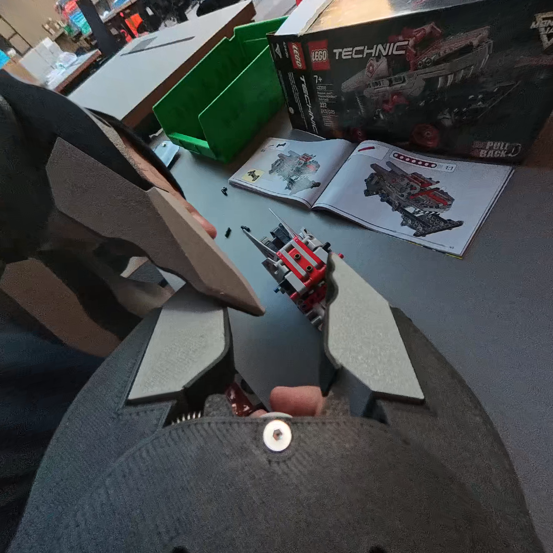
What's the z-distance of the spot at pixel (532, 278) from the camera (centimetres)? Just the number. 20.6
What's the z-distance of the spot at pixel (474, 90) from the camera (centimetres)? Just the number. 22.7
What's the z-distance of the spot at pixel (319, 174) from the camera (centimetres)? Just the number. 34.7
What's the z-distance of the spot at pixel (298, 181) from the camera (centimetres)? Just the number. 35.9
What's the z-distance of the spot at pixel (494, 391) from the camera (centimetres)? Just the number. 18.3
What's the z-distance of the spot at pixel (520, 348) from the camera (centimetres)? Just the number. 18.8
